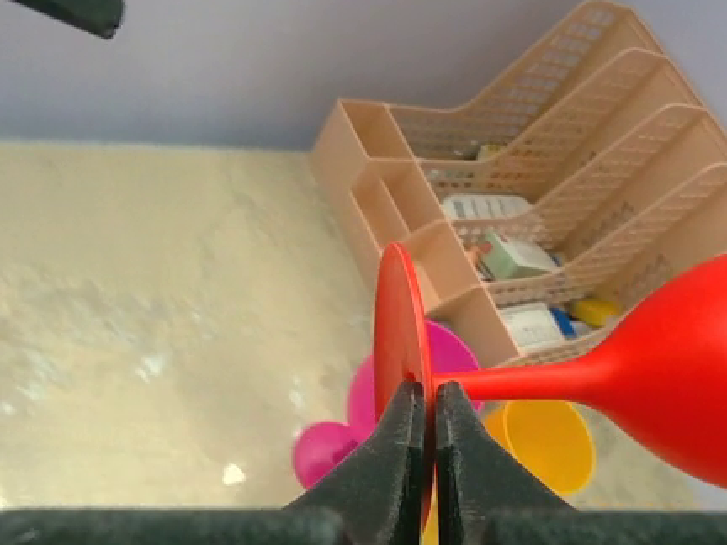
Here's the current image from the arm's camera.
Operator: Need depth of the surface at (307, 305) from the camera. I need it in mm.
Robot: 651
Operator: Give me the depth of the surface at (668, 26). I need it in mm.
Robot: 738
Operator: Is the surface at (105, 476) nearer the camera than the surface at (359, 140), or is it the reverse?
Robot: surface at (105, 476)
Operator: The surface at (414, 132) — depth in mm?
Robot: 795
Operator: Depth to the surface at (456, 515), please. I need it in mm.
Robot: 76
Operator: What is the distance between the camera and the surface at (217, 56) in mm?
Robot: 675
